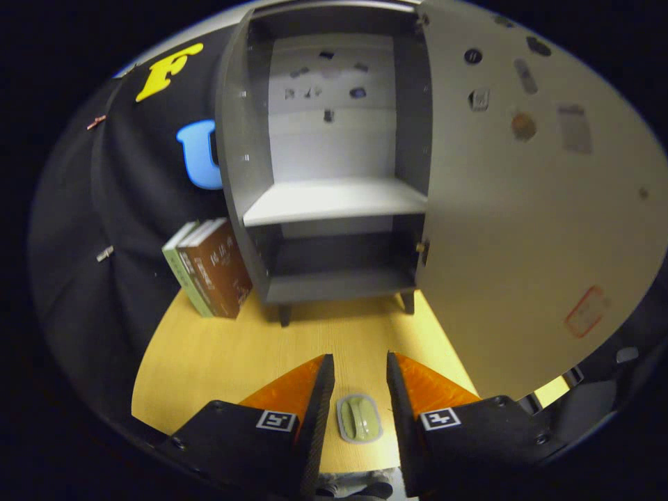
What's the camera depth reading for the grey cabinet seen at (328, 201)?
The camera sees the grey cabinet seen at (328, 201) at a depth of 42.5 centimetres.
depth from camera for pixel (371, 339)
The image puts pixel (371, 339) at a depth of 44.4 centimetres.
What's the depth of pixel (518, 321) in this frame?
Relative to the camera, pixel (518, 321) sits at a depth of 16.5 centimetres.
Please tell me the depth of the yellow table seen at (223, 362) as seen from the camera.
Measured from the camera, the yellow table seen at (223, 362) is 38.6 centimetres away.
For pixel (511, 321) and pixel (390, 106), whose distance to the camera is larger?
Seen from the camera, of pixel (511, 321) and pixel (390, 106) the further one is pixel (390, 106).
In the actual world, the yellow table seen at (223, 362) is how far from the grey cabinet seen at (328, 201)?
The actual distance between the yellow table seen at (223, 362) and the grey cabinet seen at (328, 201) is close to 43.7 centimetres.
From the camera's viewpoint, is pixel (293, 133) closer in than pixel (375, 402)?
No
